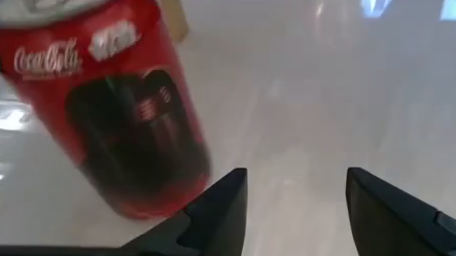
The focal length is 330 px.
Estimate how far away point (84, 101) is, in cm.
12.0
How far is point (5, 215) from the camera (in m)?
0.200
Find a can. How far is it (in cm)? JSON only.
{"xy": [80, 45], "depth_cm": 11.0}
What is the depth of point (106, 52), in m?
0.114
